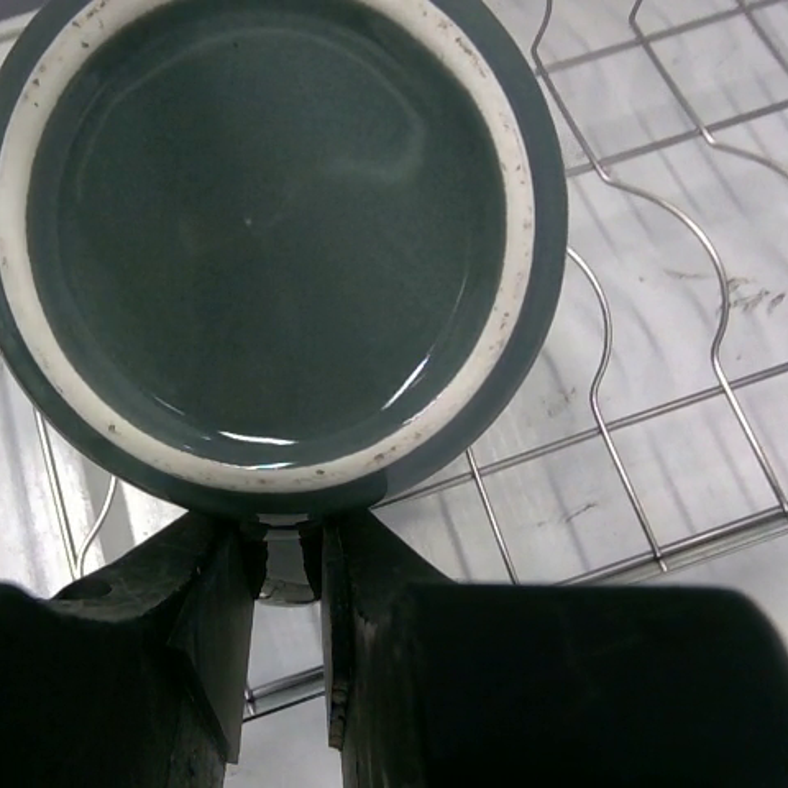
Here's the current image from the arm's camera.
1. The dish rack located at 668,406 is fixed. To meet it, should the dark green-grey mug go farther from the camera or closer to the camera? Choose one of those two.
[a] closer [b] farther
b
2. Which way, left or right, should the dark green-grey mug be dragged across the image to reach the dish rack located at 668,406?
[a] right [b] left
a
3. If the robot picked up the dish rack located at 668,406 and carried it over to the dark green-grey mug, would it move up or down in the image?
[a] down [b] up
b
